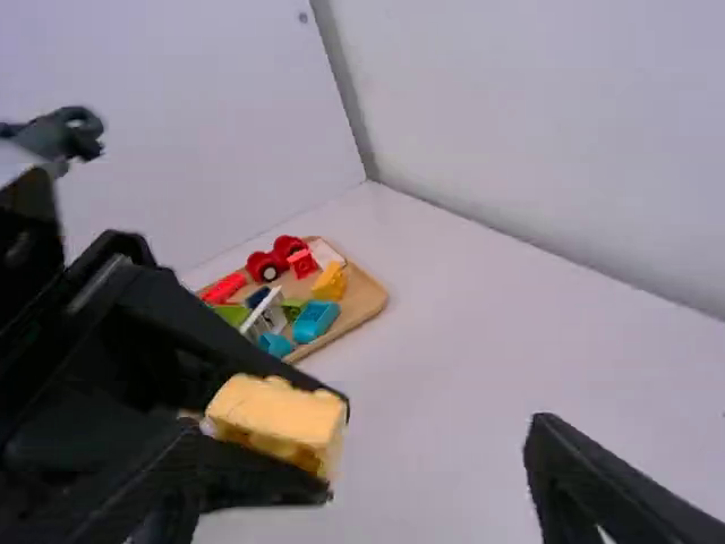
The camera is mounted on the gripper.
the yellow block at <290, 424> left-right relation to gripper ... left
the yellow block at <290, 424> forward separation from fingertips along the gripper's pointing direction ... 1.8 cm
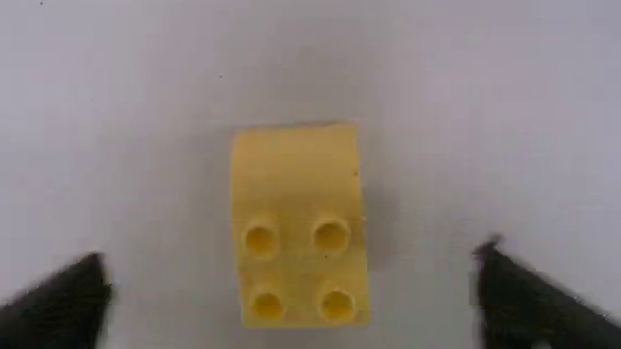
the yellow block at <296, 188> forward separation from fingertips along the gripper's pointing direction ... 0.8 cm
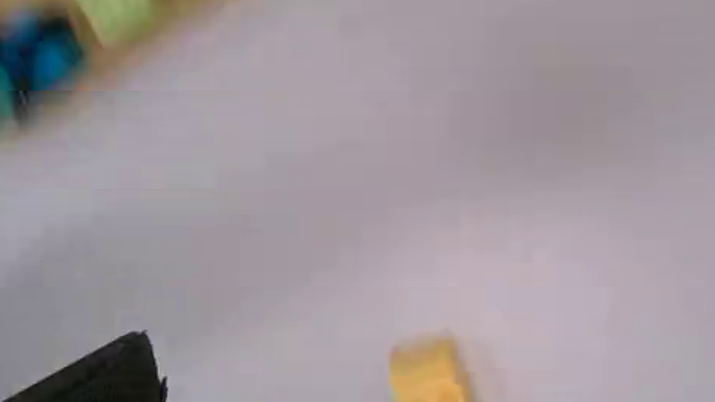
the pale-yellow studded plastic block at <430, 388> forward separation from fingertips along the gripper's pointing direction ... 14.0 cm
